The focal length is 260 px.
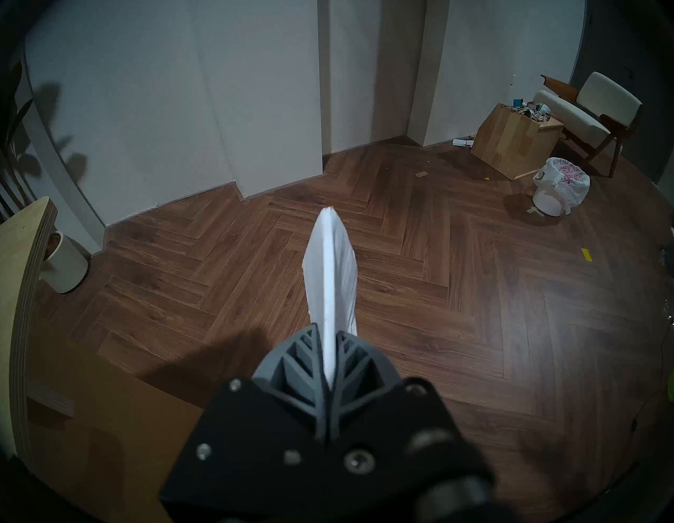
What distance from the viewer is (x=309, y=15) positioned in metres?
0.911

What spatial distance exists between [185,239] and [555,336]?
5.388 feet

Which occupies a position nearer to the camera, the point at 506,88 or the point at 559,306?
the point at 559,306

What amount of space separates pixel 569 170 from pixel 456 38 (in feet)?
3.255

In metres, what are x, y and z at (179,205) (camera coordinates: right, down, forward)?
(-0.871, -0.306, 1.344)

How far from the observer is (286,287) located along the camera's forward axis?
3.329 ft

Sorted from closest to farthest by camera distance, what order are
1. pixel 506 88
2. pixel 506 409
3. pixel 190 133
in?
pixel 506 409 < pixel 190 133 < pixel 506 88

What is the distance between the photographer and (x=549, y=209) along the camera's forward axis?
1.308m

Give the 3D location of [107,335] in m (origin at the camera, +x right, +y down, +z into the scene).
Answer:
(-0.894, 0.290, 0.861)

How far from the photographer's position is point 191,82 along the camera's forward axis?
1.028 meters

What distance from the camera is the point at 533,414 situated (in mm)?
703

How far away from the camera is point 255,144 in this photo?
3.986 ft

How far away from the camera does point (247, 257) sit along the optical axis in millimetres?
1113

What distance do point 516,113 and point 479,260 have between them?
3.186 feet

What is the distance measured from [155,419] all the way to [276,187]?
49.94 inches

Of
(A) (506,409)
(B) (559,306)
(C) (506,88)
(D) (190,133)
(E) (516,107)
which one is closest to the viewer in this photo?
(A) (506,409)

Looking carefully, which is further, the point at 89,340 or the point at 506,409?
the point at 89,340

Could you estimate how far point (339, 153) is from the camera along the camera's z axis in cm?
169.5

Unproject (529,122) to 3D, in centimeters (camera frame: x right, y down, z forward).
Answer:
(109.7, -78.8, 128.2)

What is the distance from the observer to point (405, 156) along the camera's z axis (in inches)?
65.74

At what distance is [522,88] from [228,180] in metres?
2.461

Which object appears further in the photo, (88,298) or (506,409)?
(88,298)

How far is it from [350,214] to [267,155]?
52.2cm
